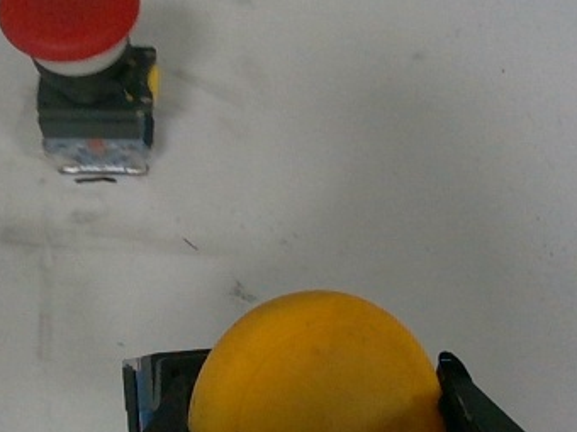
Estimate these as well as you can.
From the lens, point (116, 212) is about two hundred thirty-four millimetres away.
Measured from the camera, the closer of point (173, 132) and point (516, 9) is point (173, 132).
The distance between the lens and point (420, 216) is two hundred forty-five millimetres.
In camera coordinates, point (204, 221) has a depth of two hundred thirty-six millimetres.
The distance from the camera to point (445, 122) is two hundred sixty-three millimetres.
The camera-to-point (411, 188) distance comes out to two hundred forty-nine millimetres.
